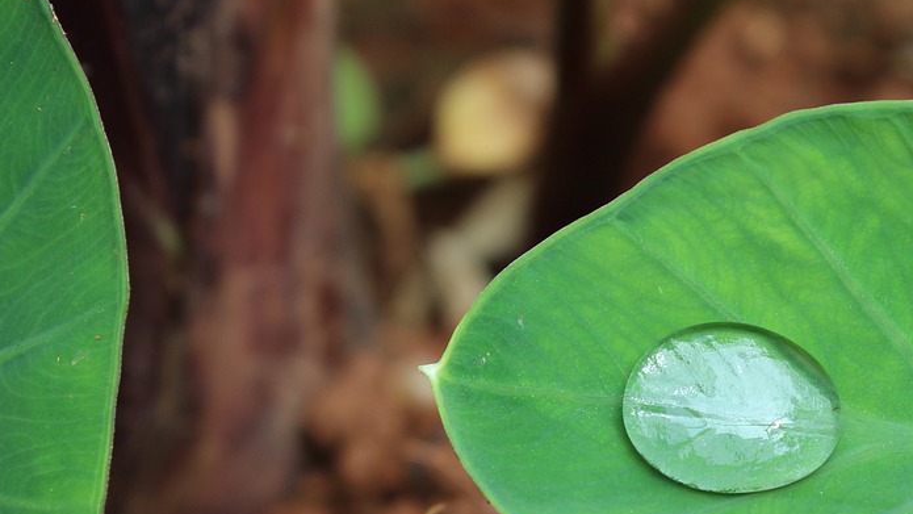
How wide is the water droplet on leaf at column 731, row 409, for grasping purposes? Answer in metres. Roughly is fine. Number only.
0.02
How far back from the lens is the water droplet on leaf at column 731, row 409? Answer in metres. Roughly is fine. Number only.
0.17
